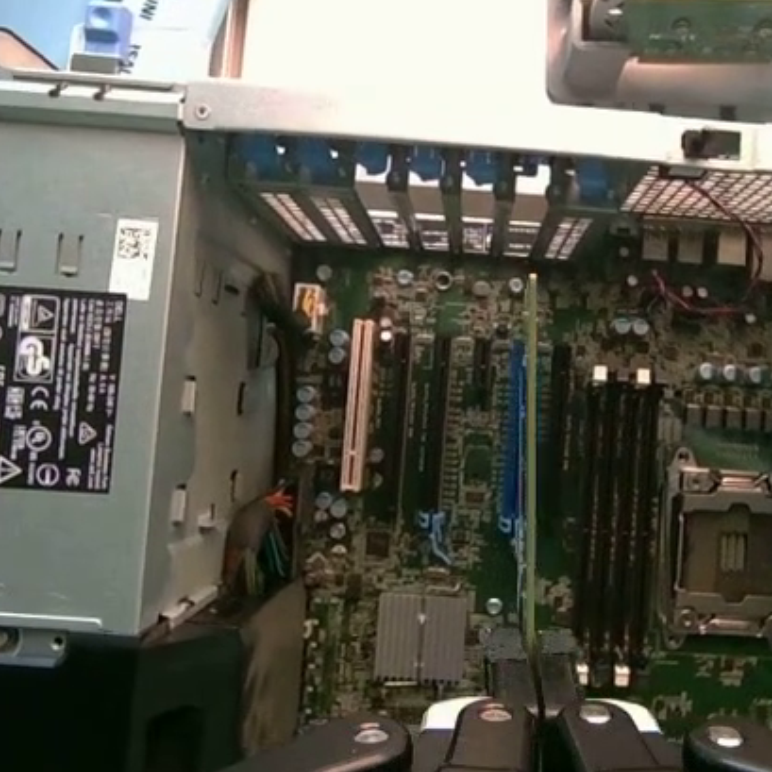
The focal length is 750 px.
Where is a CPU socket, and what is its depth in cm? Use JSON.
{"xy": [737, 574], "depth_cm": 38.2}
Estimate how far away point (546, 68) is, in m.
0.416
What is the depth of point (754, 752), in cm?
8.5
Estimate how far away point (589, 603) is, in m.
0.378
